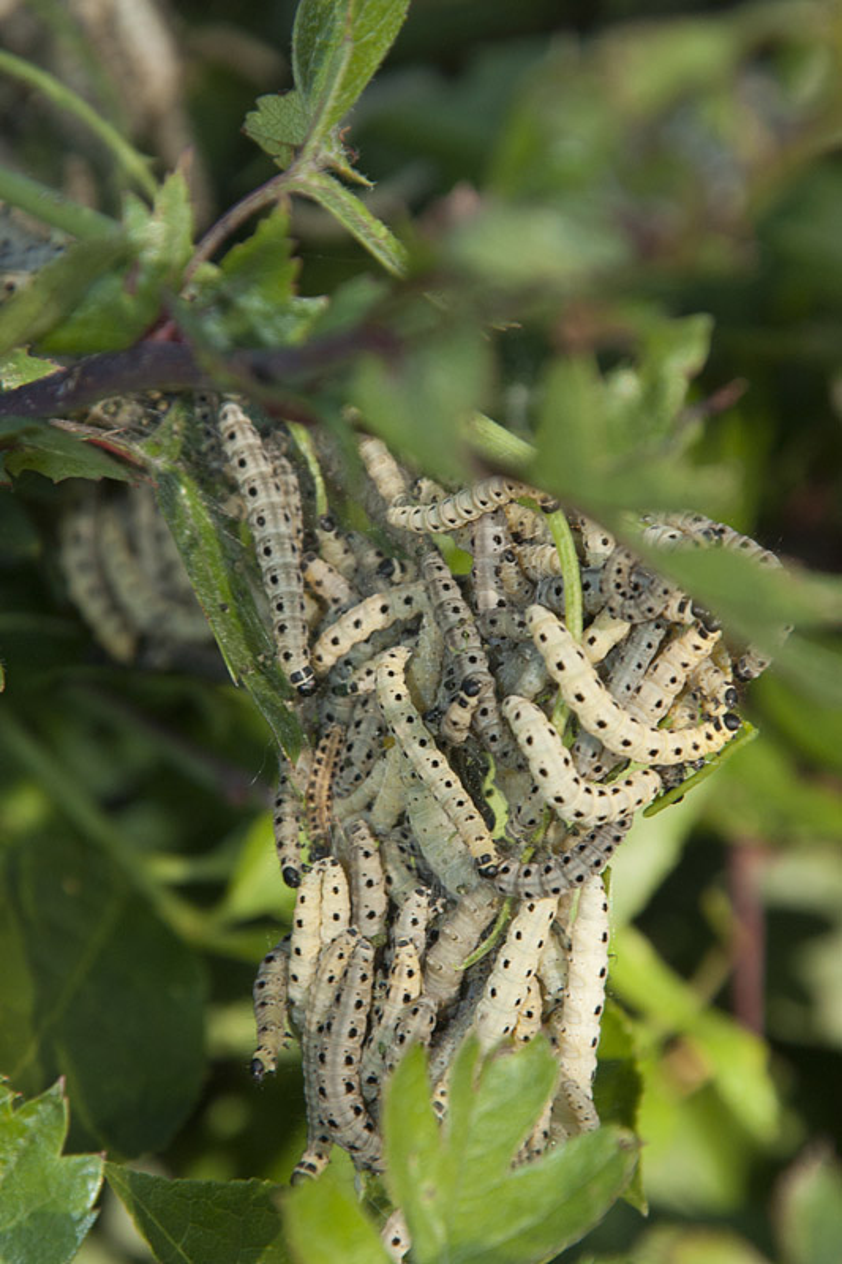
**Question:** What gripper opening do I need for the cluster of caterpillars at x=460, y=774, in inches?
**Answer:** ~1.1 in.

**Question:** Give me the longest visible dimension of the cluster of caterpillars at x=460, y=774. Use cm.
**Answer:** ~4.4 cm.

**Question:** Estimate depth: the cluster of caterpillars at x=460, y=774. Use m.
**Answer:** ~0.104 m.

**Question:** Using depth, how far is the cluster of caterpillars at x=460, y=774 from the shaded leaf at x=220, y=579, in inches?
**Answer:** ~0.8 in.

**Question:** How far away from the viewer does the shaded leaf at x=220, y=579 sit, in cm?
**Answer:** ~10.0 cm.

